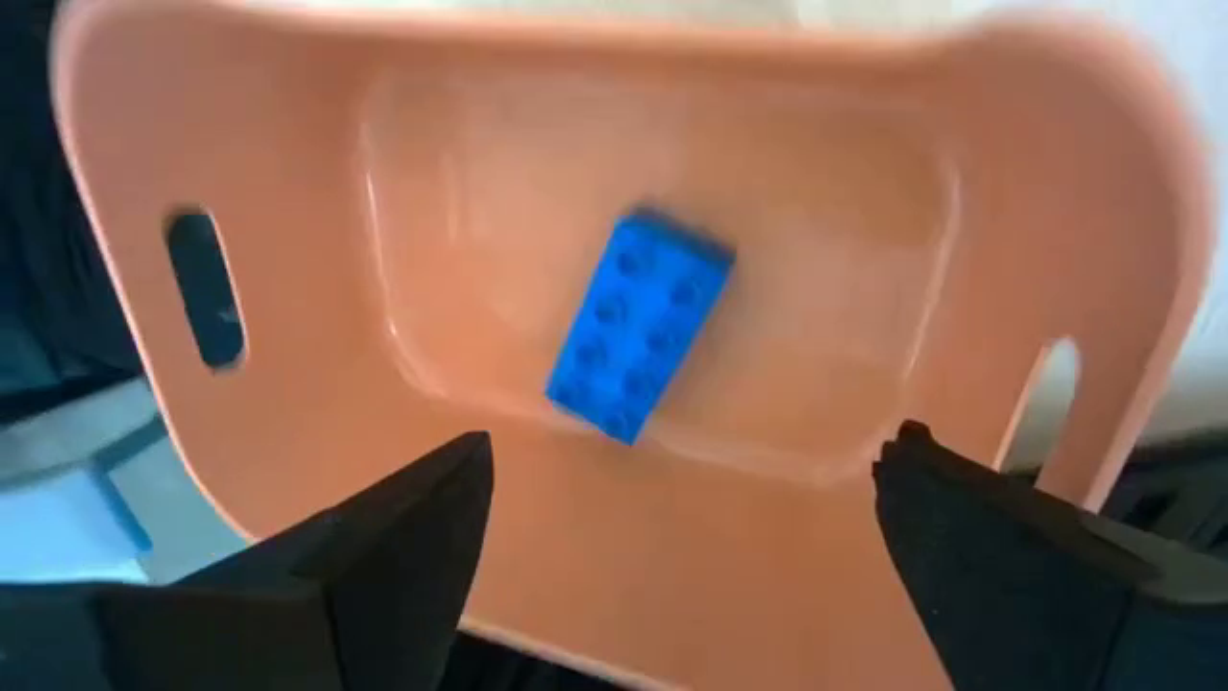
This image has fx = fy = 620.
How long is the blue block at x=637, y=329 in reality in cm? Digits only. 6.2
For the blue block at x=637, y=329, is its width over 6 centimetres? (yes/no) no
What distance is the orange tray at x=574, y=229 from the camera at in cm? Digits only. 17.8
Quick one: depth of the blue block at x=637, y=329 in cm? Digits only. 16.3
